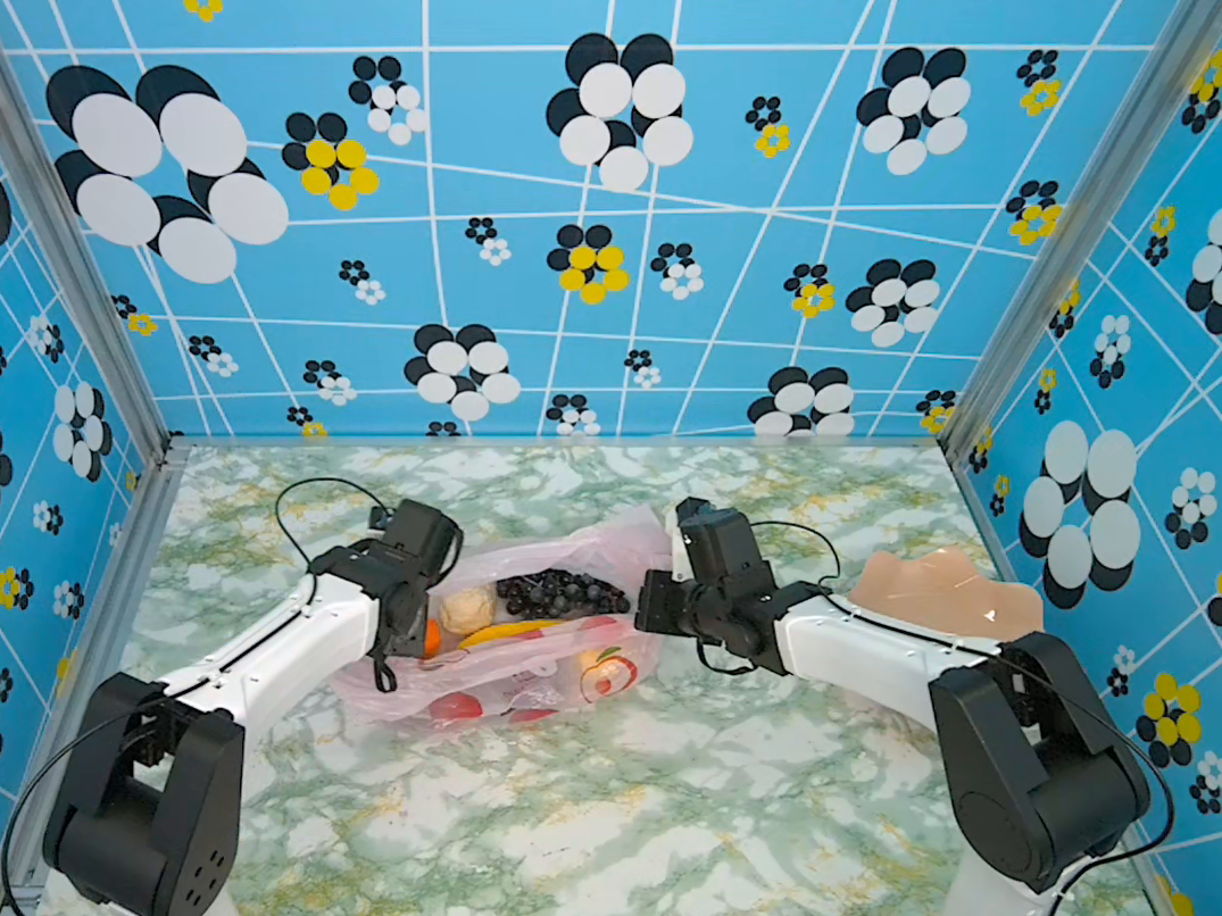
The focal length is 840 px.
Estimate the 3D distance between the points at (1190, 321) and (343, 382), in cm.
98.6
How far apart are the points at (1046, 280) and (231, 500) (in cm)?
108.3
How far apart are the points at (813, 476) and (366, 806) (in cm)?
74.8
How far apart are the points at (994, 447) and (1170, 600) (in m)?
0.393
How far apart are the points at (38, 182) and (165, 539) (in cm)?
45.0
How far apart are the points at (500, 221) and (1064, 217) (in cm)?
66.2
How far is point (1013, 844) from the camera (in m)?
0.498
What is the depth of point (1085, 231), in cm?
96.7
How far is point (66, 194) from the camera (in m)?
0.967
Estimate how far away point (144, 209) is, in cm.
98.1
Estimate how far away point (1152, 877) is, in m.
0.884
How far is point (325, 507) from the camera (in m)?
1.155
